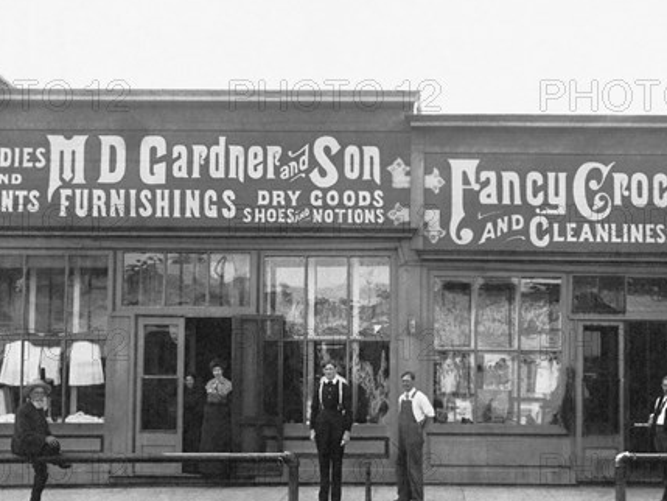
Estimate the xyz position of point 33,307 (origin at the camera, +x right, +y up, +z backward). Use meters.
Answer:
(-4.54, -0.86, -16.27)

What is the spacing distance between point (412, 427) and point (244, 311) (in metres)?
3.46

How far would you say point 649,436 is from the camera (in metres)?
15.2

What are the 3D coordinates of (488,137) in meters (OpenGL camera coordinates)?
(2.35, 1.70, -15.98)

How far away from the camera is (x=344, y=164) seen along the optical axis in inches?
632

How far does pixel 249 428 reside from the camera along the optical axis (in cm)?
1554

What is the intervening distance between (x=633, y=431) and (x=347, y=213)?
531cm

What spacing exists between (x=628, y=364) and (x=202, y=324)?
21.1 ft

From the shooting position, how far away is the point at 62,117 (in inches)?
649

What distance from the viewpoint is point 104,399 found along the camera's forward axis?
52.5ft

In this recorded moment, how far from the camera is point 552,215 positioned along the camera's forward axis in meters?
15.8

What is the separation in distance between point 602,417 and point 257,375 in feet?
16.9

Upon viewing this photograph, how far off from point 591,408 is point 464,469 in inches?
82.5

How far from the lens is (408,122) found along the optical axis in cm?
1599

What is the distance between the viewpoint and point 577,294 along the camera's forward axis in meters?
15.7

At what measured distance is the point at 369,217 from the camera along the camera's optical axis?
1593cm

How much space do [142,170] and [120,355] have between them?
281cm

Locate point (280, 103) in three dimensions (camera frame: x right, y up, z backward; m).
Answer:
(-0.80, 2.23, -16.19)
